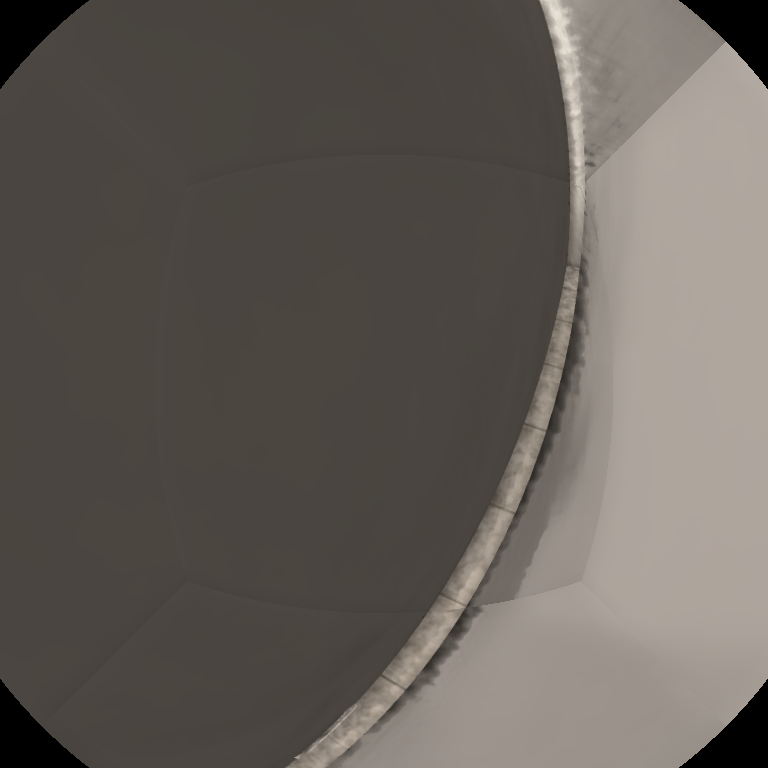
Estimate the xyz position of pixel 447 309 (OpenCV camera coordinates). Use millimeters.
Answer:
(35, -42, 157)

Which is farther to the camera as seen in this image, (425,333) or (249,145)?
(425,333)

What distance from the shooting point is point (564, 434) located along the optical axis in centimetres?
22.9

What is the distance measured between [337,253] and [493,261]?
17.0 centimetres

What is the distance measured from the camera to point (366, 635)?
24.1cm

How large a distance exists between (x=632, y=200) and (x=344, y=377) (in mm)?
143

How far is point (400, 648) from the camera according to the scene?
1.898 ft

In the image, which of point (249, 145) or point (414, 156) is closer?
point (249, 145)

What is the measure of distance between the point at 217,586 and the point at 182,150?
12.6 cm

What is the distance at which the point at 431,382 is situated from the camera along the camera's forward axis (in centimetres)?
16.5

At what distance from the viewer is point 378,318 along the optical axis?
10.9 cm

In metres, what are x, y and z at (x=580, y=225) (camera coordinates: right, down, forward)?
(1.187, -0.957, 1.300)

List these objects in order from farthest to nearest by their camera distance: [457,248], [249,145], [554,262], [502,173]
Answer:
1. [554,262]
2. [502,173]
3. [457,248]
4. [249,145]

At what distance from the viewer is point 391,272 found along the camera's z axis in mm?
107

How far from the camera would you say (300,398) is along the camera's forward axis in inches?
3.45

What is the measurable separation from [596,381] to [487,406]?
18.8 cm

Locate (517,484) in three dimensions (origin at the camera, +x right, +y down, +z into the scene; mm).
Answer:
(442, 333, 859)

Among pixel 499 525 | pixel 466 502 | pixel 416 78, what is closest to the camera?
pixel 416 78

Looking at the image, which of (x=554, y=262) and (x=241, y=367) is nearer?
(x=241, y=367)

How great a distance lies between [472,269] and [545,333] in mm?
804

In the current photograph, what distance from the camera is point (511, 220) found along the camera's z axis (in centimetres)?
22.8

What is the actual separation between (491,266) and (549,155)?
487 mm

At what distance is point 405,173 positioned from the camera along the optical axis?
0.309 ft
